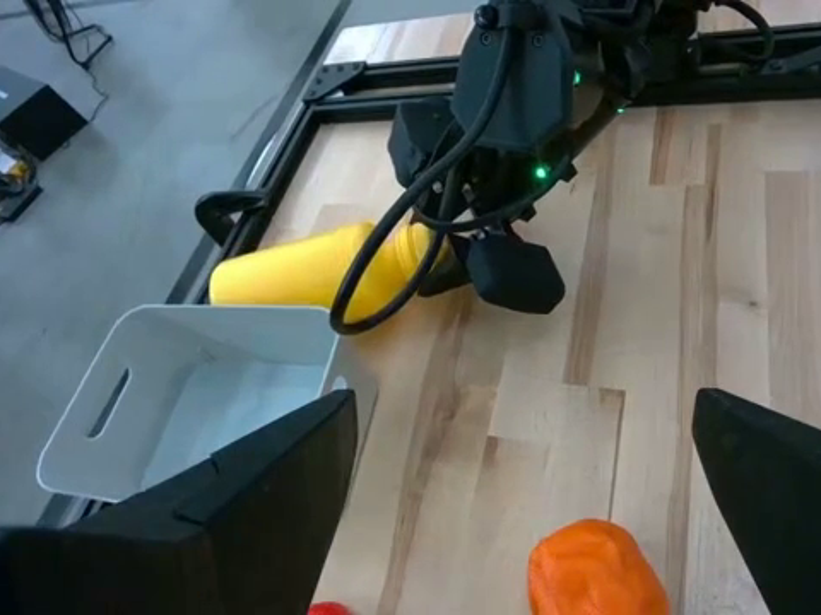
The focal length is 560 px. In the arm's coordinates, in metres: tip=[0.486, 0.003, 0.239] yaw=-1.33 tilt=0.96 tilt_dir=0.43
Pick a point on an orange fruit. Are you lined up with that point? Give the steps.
Orange fruit: at (597, 569)
Where the gripper would land if lowered vertically: (601, 566)
Error right in the picture ≈ -0.001 m
Error up in the picture ≈ -0.002 m
Picture right, in the arm's axes = (cos(yaw), sin(yaw)) = (cos(-1.33), sin(-1.33)) = (0.238, -0.971)
Picture up, in the arm's axes = (-sin(yaw), cos(yaw)) = (0.971, 0.238)
Move = error right × picture right + error up × picture up = -0.001 × (0.238, -0.971) + (-0.002) × (0.971, 0.238) = (-0.002, 0.000) m
New position = tip + move = (0.486, 0.003) + (-0.002, 0.000) = (0.484, 0.003) m
Length of the move = √((-0.002)² + 0.000²) = 0.002 m
Lined up (within 0.02 m)? 0.002 < 0.02, so yes
